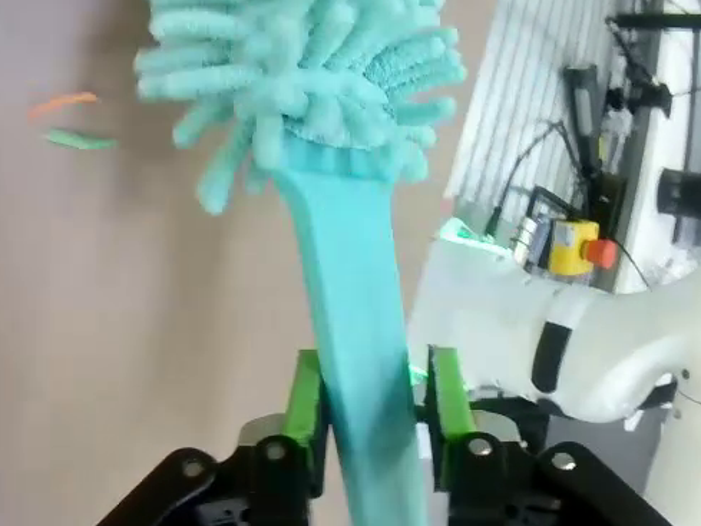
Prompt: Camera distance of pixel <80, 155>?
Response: Roughly 19.2 cm

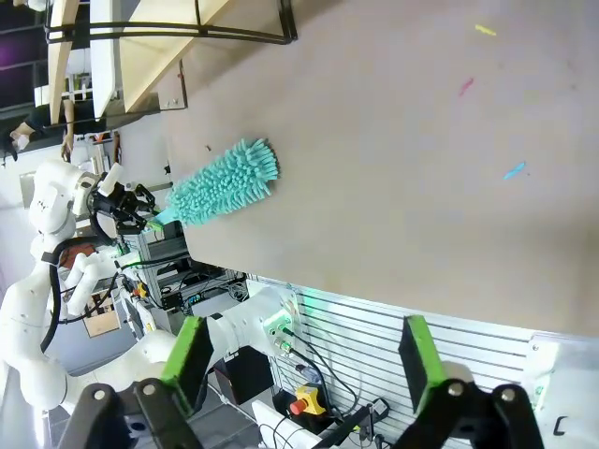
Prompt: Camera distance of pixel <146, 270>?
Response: Roughly 172.3 cm

